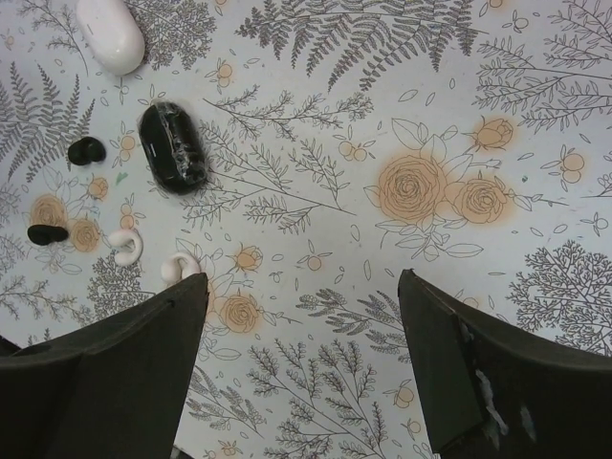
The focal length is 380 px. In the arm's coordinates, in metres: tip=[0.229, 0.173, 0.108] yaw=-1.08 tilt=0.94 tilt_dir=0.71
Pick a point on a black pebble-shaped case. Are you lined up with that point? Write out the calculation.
Black pebble-shaped case: at (168, 138)
Where the gripper would land if lowered straight down: (347, 268)
Offset right in the picture ~ -0.114 m
Offset up in the picture ~ 0.086 m
Picture right, in the arm's axes = (cos(yaw), sin(yaw)) = (cos(-1.08), sin(-1.08)) = (0.471, -0.882)
Picture up, in the arm's axes = (-sin(yaw), cos(yaw)) = (0.882, 0.471)
Move = offset right * picture right + offset up * picture up = -0.114 * (0.471, -0.882) + 0.086 * (0.882, 0.471) = (0.022, 0.141) m
Target = tip + move = (0.229, 0.173) + (0.022, 0.141) = (0.251, 0.314) m
Distance to move = sqrt(0.022**2 + 0.141**2) = 0.143 m
Lined up (within 0.02 m)? 0.143 >= 0.02, so no
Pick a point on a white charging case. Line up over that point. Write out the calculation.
White charging case: at (111, 32)
Where the gripper would land if lowered straight down: (347, 268)
Offset right in the picture ~ -0.162 m
Offset up in the picture ~ 0.165 m
Picture right, in the arm's axes = (cos(yaw), sin(yaw)) = (cos(-1.08), sin(-1.08)) = (0.471, -0.882)
Picture up, in the arm's axes = (-sin(yaw), cos(yaw)) = (0.882, 0.471)
Move = offset right * picture right + offset up * picture up = -0.162 * (0.471, -0.882) + 0.165 * (0.882, 0.471) = (0.069, 0.221) m
Target = tip + move = (0.229, 0.173) + (0.069, 0.221) = (0.298, 0.394) m
Distance to move = sqrt(0.069**2 + 0.221**2) = 0.232 m
Already lined up (within 0.02 m)? 0.232 >= 0.02, so no
